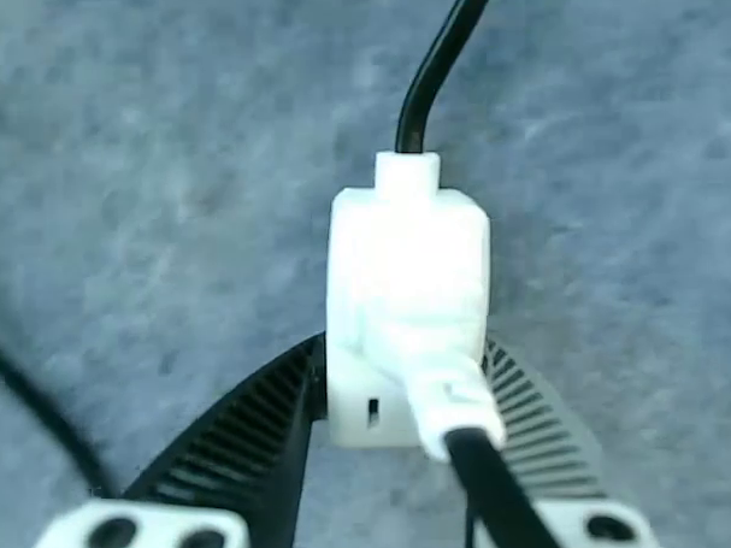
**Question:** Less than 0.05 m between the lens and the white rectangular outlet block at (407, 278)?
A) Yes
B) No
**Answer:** B

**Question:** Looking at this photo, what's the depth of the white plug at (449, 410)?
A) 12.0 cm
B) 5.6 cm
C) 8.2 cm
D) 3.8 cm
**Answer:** C

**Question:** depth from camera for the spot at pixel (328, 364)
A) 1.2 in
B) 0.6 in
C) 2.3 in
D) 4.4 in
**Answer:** D

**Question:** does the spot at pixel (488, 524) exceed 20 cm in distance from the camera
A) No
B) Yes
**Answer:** A

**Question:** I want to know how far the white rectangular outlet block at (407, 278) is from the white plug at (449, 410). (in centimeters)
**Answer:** 2.9 cm

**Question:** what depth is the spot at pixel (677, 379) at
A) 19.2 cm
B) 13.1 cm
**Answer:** B

